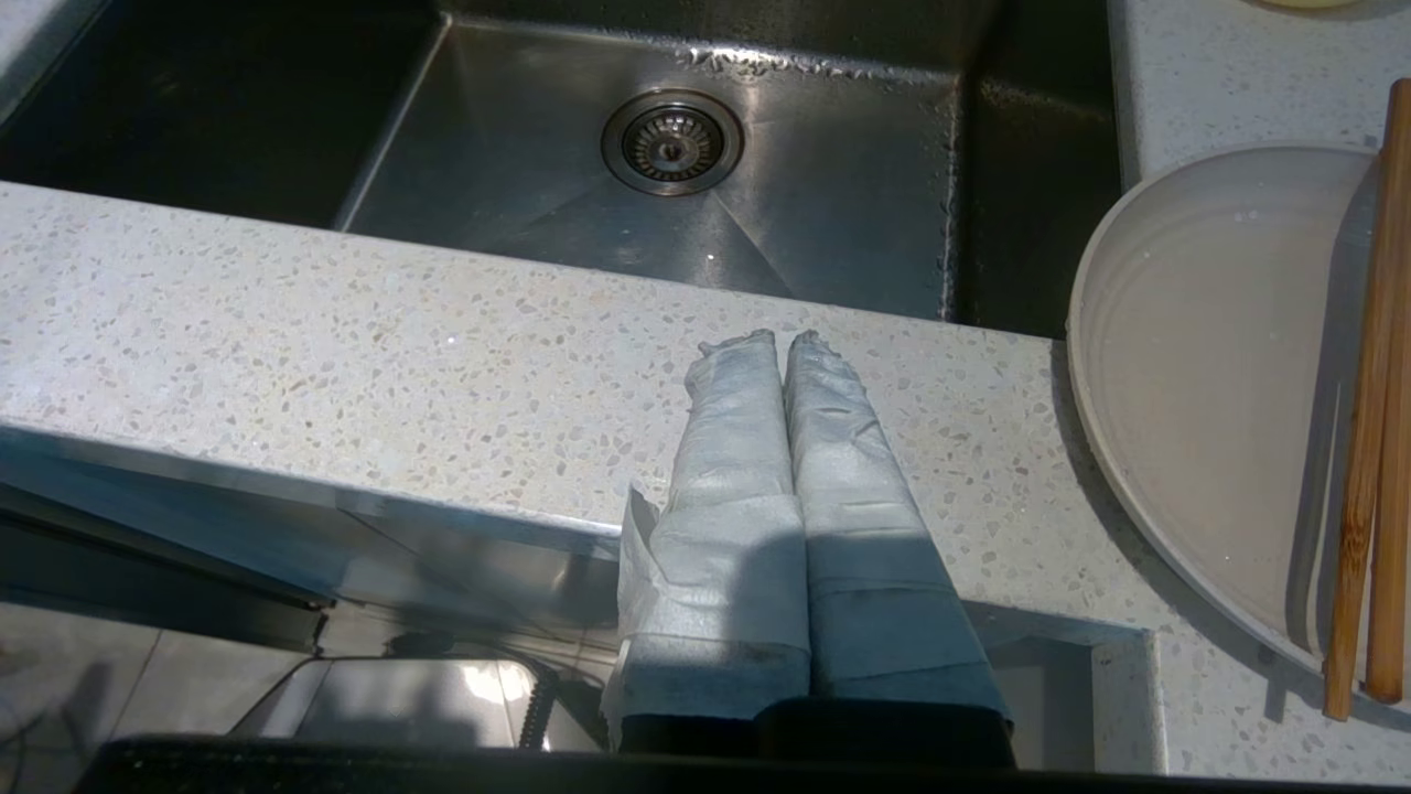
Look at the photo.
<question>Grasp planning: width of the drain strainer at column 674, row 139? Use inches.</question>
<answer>5 in</answer>
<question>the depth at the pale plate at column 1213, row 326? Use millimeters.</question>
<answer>253 mm</answer>
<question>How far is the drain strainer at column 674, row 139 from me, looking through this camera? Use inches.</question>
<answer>24 in</answer>
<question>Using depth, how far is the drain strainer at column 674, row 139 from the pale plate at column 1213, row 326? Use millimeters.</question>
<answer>450 mm</answer>
